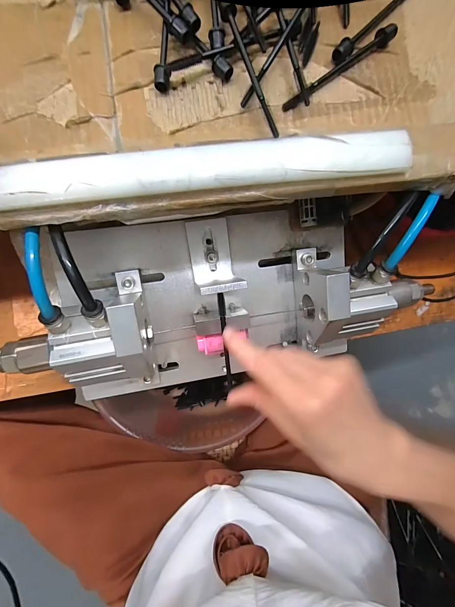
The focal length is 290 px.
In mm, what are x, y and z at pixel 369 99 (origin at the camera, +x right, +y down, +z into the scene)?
(101, -145, 204)

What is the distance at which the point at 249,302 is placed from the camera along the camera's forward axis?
0.949 ft

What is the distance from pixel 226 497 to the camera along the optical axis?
34.7cm

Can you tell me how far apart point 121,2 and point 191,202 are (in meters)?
0.14

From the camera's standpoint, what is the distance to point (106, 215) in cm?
18.5

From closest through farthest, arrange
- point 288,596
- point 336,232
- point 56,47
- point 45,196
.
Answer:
point 45,196, point 56,47, point 288,596, point 336,232

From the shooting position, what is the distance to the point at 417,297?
0.27 metres

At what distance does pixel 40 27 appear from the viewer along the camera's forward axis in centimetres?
18.7

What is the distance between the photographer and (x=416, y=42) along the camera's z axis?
21.4 cm

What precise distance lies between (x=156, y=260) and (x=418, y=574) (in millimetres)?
816

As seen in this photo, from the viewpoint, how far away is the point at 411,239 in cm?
22.0

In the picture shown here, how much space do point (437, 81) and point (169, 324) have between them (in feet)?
0.94

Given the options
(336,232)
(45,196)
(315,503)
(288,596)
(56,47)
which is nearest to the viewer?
(45,196)

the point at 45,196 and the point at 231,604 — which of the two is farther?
the point at 231,604

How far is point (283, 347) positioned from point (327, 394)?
0.12 meters

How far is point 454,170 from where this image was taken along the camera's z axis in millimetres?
205

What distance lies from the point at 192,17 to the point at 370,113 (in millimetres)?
134

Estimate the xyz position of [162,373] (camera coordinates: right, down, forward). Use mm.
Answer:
(-65, 69, 286)

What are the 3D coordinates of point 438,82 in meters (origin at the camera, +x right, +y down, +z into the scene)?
(0.156, -0.163, 0.212)

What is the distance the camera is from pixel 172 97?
0.19 metres

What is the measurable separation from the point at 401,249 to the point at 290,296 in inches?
4.17

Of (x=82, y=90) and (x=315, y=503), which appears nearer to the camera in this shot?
(x=82, y=90)

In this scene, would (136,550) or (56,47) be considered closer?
(56,47)
